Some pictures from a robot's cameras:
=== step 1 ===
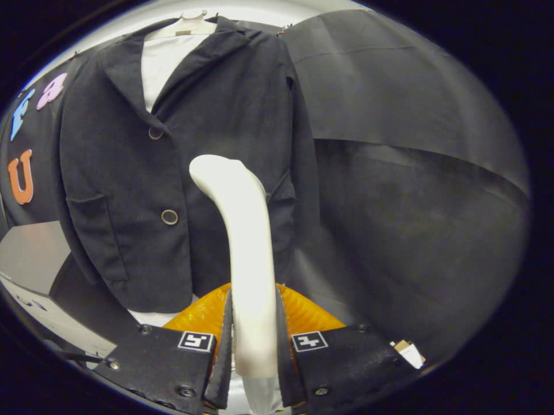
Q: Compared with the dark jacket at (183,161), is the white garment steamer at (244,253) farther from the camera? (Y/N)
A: N
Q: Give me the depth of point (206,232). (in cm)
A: 23.8 cm
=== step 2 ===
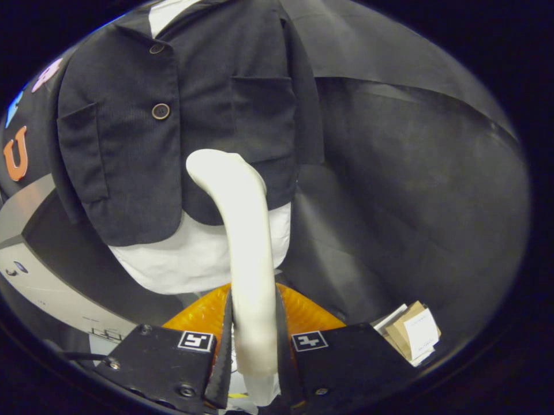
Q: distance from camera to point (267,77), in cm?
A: 19.3 cm
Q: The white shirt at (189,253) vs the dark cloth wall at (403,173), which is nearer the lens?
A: the white shirt
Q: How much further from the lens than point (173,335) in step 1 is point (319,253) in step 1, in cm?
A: 66.5 cm
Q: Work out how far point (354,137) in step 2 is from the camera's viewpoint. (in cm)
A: 45.8 cm
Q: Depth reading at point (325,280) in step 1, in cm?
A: 72.4 cm
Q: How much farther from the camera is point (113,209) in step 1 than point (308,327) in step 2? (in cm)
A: 8.4 cm
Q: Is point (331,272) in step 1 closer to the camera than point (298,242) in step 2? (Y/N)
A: Y
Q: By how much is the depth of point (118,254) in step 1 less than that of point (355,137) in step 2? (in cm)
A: 27.8 cm
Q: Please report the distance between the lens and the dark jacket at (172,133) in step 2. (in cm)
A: 17.5 cm
